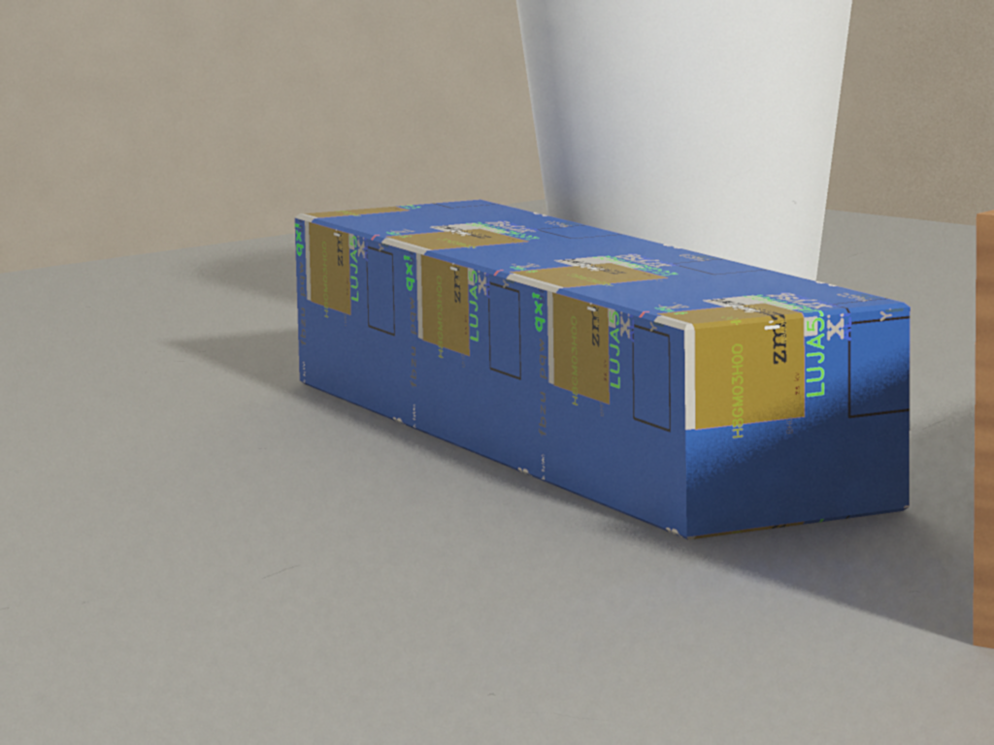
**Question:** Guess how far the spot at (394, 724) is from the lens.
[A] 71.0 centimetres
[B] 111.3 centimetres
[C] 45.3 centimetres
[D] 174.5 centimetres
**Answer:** [C] 45.3 centimetres

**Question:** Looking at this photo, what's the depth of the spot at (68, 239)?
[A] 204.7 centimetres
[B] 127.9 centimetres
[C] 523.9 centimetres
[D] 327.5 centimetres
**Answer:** [D] 327.5 centimetres

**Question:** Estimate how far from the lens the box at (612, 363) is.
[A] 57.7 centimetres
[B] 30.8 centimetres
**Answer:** [A] 57.7 centimetres

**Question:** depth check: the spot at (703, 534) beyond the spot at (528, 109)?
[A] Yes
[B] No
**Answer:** [B] No

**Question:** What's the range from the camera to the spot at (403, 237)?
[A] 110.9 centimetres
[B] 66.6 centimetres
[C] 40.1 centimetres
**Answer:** [B] 66.6 centimetres

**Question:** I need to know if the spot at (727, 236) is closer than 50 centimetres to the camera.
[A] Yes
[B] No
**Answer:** [B] No

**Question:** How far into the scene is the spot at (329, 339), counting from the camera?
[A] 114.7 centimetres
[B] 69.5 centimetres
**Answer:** [B] 69.5 centimetres

